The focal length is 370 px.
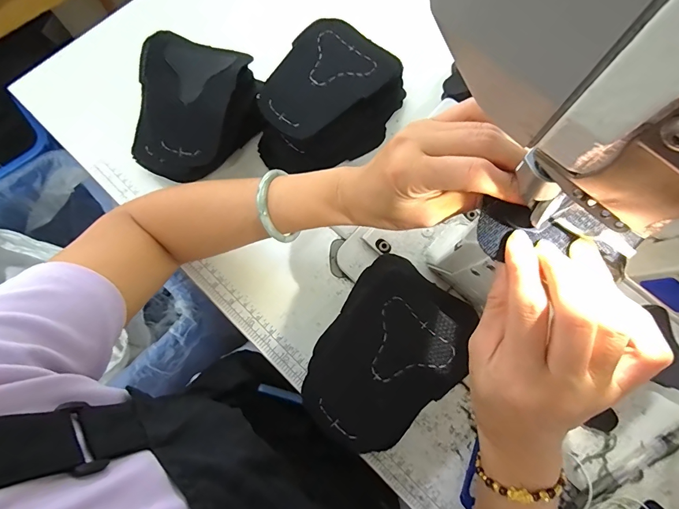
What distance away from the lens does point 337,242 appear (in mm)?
401

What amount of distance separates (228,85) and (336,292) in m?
0.231

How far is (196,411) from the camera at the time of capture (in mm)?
272

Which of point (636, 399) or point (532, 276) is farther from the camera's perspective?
point (636, 399)

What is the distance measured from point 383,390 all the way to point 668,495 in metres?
0.272

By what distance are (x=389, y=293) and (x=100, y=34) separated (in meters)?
0.516

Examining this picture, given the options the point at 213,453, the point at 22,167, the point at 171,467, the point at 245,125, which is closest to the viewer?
the point at 171,467

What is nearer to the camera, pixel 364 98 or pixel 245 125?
pixel 364 98

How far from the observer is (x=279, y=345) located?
374 mm

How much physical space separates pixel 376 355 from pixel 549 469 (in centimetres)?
13.5

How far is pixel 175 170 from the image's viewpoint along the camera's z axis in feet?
1.245

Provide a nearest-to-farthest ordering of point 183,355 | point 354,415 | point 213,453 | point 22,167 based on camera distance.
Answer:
point 213,453, point 354,415, point 183,355, point 22,167

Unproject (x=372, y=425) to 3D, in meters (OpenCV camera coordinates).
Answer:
(0.026, 0.138, 0.301)

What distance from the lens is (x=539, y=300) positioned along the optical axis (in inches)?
6.92

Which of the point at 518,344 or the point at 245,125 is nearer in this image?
the point at 518,344

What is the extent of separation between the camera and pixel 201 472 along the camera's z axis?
22.8 cm

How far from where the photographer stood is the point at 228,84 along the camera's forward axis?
362mm

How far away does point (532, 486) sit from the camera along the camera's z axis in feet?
0.745

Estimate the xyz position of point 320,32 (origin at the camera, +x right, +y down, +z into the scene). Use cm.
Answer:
(-2.0, -23.2, 38.7)

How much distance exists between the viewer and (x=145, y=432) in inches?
8.95

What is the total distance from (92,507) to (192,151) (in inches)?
11.87

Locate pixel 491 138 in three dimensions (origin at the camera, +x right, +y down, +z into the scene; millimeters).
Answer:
(79, -60, 192)

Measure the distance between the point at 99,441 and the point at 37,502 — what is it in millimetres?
39
